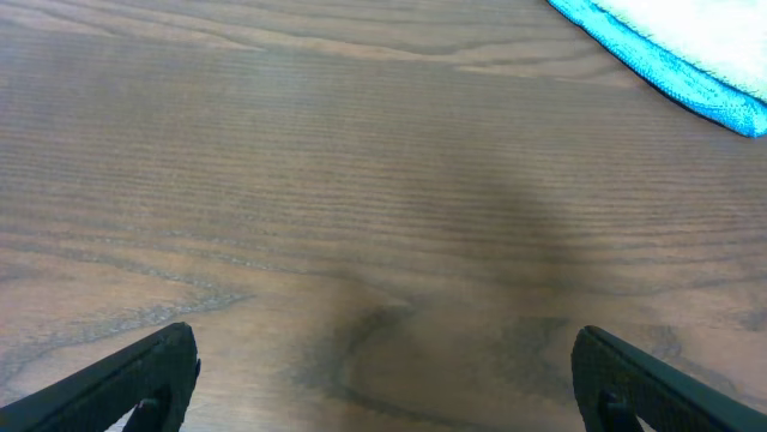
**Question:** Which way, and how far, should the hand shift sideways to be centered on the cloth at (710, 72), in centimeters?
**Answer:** Something like 24.4 centimeters to the right.

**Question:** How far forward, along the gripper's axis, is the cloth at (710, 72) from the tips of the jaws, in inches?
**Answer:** The cloth at (710, 72): 9.2 inches.

